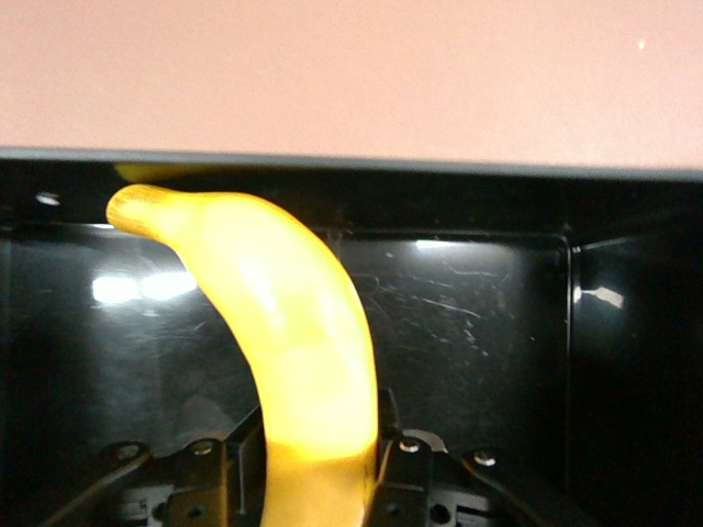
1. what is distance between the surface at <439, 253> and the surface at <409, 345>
About 2.0 inches apart.
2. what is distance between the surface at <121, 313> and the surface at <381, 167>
About 6.5 inches apart.
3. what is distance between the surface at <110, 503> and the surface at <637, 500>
About 8.2 inches apart.
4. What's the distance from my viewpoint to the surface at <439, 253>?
8.9 inches or so.
